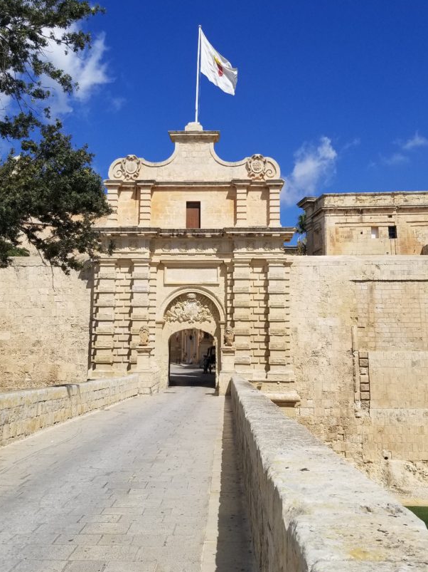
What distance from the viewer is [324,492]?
2.12 meters

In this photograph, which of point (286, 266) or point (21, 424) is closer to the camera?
point (21, 424)

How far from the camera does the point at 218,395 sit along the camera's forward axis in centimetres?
1649

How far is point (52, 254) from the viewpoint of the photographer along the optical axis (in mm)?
10055

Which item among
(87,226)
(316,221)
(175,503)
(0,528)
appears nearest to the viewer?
(0,528)

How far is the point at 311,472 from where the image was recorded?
8.12 ft

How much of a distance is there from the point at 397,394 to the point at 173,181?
10384 mm

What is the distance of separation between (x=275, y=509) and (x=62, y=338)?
16710 mm

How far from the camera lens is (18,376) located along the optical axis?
1802 centimetres

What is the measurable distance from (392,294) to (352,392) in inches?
136

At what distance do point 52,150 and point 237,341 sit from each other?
10304mm

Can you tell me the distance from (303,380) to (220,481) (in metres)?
11.8

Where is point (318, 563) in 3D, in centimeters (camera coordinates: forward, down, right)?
(142, 74, 28)

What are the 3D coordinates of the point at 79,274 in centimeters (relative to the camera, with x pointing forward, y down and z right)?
(1819, -40, -474)

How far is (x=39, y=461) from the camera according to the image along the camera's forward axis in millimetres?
6522

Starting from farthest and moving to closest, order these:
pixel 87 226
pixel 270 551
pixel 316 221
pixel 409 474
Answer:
pixel 316 221
pixel 409 474
pixel 87 226
pixel 270 551

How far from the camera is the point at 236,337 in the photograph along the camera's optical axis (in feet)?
57.2

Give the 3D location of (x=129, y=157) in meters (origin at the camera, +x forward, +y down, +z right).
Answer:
(18.56, -4.64, -3.04)

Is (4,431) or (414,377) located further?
(414,377)

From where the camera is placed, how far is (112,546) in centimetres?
379

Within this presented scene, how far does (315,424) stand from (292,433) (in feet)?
45.0

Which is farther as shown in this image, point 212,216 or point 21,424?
point 212,216

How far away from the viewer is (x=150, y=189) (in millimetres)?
18279
